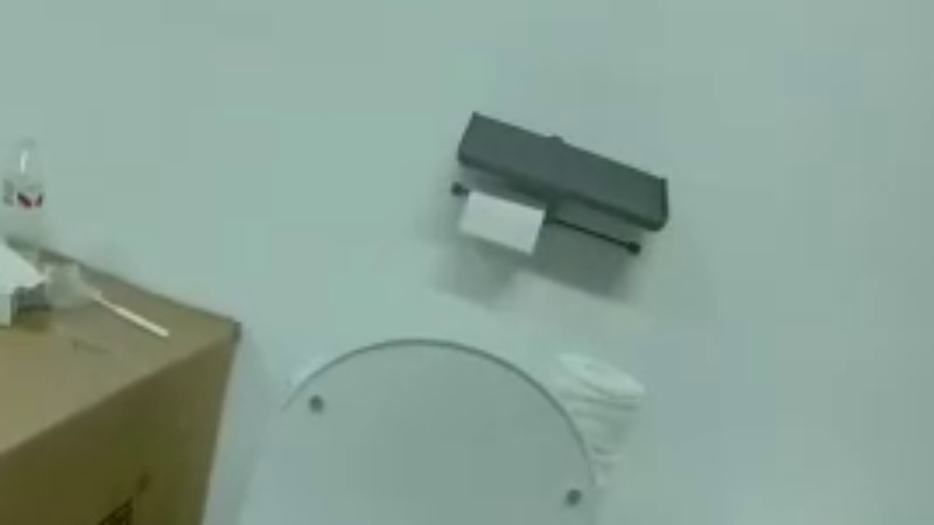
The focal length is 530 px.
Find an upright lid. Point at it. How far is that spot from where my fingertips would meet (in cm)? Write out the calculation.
Where the fingertips would meet: pixel (428, 520), depth: about 11.0 cm
Upright lid: pixel (439, 453), depth: about 50.9 cm
Forward = object depth - fingertip depth = 50.9 - 11.0 = 39.9 cm
Right of the fingertips: about 3.8 cm
Down from the fingertips: about 12.1 cm
Total distance = sqrt(forward^2 + right^2 + down^2) = sqrt(39.9^2 + 3.8^2 + 12.1^2) = 41.9 cm
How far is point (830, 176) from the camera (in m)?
0.65
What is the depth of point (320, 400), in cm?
53.0
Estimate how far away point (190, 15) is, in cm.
78.3
